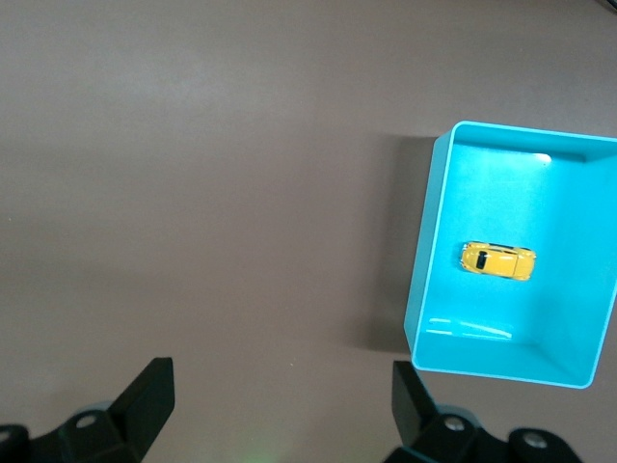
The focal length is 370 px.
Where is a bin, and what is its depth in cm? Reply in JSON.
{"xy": [521, 129], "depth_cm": 43.6}
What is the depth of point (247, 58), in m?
0.530
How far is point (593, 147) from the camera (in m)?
0.481
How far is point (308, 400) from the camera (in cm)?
61.0
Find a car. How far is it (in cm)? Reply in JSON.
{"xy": [496, 260], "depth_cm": 53.5}
